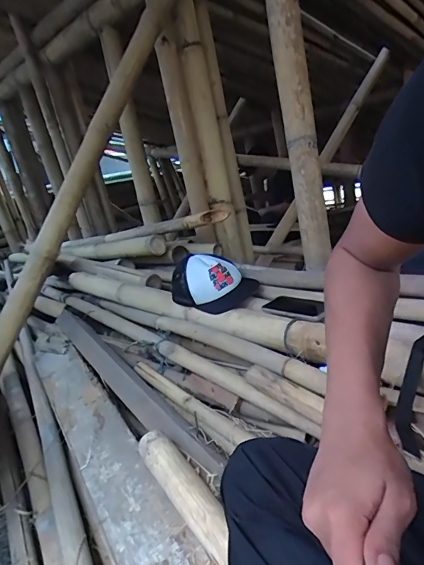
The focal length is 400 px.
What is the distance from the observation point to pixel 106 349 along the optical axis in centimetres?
107.1

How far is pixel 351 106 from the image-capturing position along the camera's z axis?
6.488ft

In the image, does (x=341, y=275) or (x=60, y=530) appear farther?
(x=60, y=530)

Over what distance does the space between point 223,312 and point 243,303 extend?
56 millimetres

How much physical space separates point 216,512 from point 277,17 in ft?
3.578

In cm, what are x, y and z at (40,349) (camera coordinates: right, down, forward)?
(-49.3, 19.1, 115.8)

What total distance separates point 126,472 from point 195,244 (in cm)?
88.3

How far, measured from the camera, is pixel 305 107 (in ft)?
3.546

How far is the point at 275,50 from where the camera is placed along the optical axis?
1.034m

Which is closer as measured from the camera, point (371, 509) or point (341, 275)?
point (371, 509)

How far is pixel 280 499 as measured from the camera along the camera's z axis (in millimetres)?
419

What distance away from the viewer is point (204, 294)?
1047 mm

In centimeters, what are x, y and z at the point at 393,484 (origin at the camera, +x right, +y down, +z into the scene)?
(12.4, 13.8, 27.6)

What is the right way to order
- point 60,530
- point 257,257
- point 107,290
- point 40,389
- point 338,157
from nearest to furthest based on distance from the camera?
point 60,530 < point 40,389 < point 107,290 < point 257,257 < point 338,157

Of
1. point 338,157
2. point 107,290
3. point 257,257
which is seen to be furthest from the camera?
point 338,157

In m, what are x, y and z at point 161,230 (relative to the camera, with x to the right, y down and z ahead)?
(-0.177, -0.179, 1.403)

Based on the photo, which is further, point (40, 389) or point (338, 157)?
point (338, 157)

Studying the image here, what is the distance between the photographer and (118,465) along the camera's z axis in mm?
714

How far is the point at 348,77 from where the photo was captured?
1906 mm

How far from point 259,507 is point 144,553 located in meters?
0.253

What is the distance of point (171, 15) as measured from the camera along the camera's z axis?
3.798 feet

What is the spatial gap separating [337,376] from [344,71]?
6.260ft

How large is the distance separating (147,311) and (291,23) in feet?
2.825
